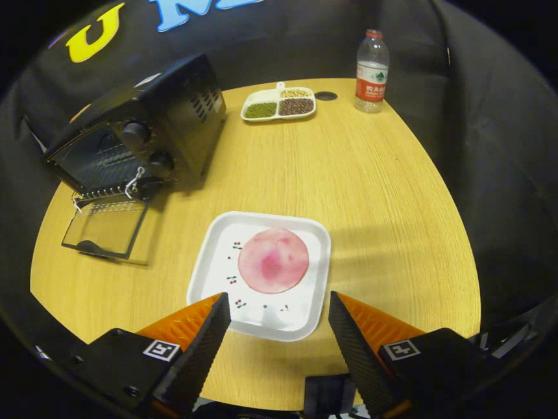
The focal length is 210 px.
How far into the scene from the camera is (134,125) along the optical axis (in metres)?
0.182

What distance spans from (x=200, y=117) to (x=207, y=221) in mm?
187

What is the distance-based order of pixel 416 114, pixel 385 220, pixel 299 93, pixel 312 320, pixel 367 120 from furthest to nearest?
pixel 416 114
pixel 299 93
pixel 367 120
pixel 385 220
pixel 312 320

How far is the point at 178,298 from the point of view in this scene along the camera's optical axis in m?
0.207

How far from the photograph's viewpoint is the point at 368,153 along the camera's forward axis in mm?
287

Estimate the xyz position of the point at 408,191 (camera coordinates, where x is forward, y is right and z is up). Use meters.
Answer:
(0.238, 0.171, 0.028)

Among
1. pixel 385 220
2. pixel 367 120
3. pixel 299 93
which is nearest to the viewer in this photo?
pixel 385 220

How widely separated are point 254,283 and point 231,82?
661mm

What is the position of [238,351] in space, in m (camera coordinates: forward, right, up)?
(0.164, -0.044, -0.169)

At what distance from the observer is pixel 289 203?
0.259 metres

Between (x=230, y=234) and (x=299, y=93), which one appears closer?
(x=230, y=234)

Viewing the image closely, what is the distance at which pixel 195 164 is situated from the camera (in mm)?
280

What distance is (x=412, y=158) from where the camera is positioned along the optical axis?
269mm

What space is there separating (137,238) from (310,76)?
0.676 meters

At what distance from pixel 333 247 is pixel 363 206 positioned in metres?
0.070

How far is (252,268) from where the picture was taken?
21.9 centimetres

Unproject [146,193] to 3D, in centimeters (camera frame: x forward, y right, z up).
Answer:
(27.9, -20.7, 3.0)

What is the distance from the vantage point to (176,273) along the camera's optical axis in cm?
22.7

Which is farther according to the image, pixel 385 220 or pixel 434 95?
pixel 434 95

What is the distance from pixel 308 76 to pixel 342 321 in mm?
707

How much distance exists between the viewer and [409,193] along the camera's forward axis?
23.5 cm

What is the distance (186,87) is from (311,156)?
225 millimetres

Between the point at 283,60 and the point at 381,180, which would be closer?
the point at 381,180
